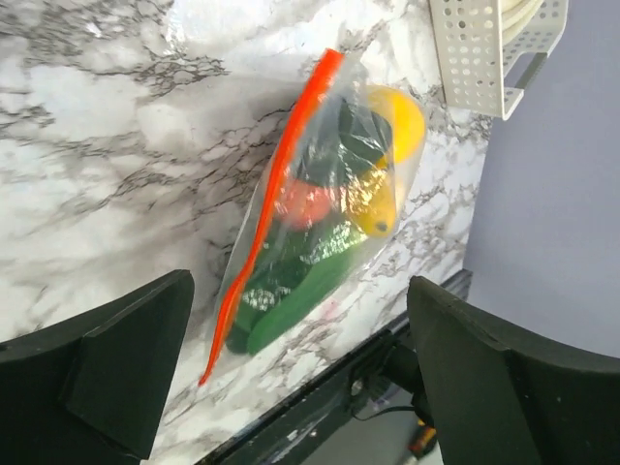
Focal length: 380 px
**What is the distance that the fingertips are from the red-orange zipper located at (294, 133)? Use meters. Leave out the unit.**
0.085

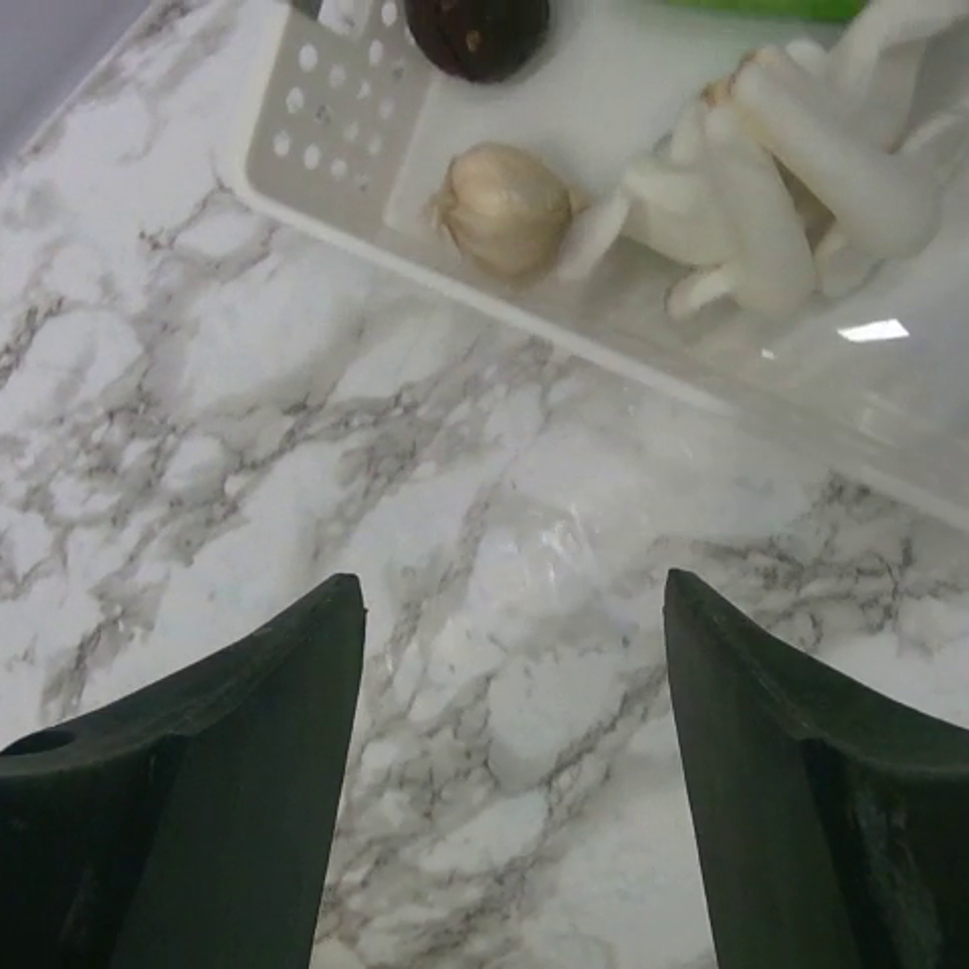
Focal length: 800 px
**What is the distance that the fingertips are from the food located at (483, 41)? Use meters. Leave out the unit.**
0.230

